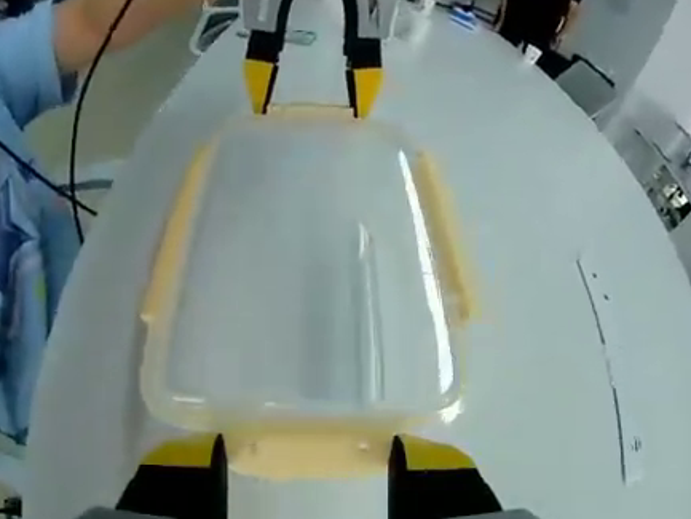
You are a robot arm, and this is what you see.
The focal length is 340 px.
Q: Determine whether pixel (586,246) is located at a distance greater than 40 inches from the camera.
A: No.
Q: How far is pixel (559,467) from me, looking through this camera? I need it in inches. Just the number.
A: 8.6
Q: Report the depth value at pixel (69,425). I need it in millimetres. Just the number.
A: 154
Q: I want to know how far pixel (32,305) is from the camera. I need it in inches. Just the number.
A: 9.7
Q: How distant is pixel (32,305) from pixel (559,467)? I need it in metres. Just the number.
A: 0.564
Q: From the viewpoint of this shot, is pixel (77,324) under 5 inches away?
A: No.
